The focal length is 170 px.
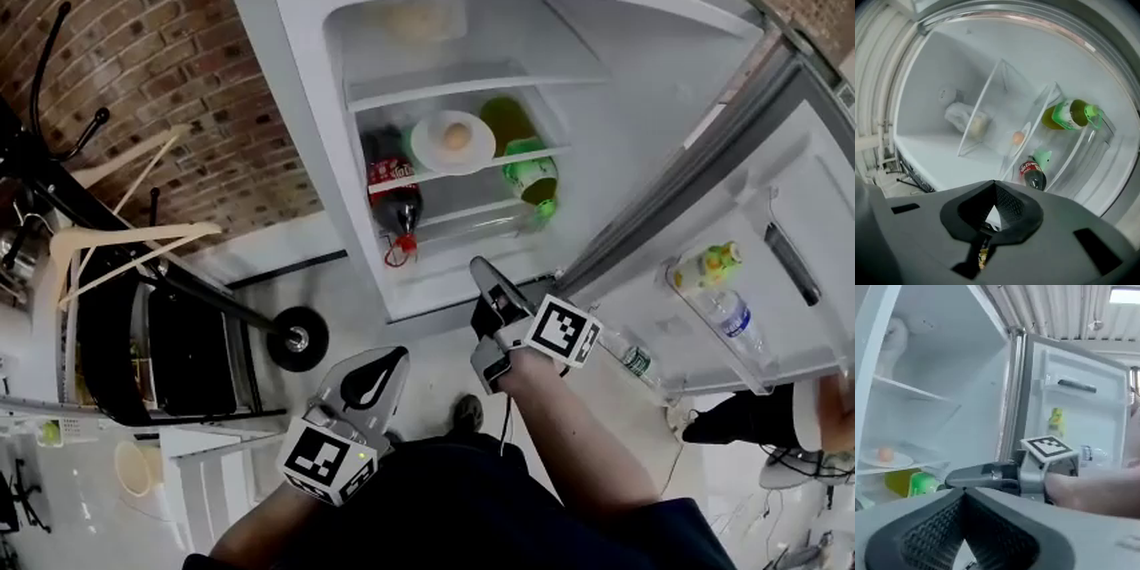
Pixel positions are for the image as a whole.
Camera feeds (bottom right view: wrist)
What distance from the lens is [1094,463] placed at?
0.542 m

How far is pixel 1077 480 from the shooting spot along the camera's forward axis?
0.211 metres

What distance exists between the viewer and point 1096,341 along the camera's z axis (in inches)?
105.98

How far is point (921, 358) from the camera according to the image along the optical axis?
0.660 metres

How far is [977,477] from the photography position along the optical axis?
233 millimetres

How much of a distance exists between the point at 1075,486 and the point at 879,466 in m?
0.392

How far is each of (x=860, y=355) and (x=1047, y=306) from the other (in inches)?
103.32

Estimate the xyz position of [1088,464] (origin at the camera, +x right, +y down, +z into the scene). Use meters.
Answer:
(0.288, 0.120, 0.529)

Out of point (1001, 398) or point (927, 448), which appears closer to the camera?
point (1001, 398)

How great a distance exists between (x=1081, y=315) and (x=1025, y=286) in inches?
48.33

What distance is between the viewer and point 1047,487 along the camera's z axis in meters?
0.206

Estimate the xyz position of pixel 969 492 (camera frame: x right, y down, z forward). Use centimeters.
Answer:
(-1.6, 4.0, 10.2)

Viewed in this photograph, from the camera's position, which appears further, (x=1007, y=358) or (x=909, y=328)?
(x=1007, y=358)

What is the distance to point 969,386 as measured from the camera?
1.901 ft

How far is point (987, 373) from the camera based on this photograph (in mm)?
558

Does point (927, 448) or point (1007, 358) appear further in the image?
point (927, 448)

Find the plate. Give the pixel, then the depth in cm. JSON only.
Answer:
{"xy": [887, 456], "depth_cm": 38.8}

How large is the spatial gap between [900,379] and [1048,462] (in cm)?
65.6
